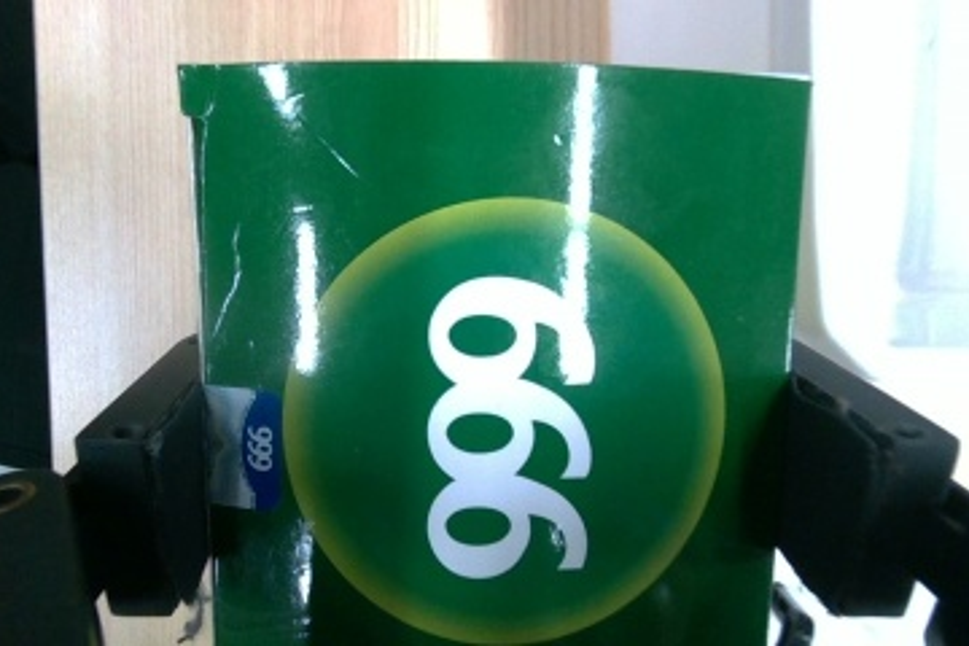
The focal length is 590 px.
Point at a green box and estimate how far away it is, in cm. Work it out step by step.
Position in the image: (499, 232)
Edges: (203, 353), (787, 353)
Size in the image = 787 − 203 = 584 px
Actual size ≈ 7.7 cm
Distance from the camera = focal length × actual size / size in the image = 590 × 7.7 / 584 = 7.8 cm
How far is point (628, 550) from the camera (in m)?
0.078
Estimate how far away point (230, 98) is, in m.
0.069
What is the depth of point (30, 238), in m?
0.346
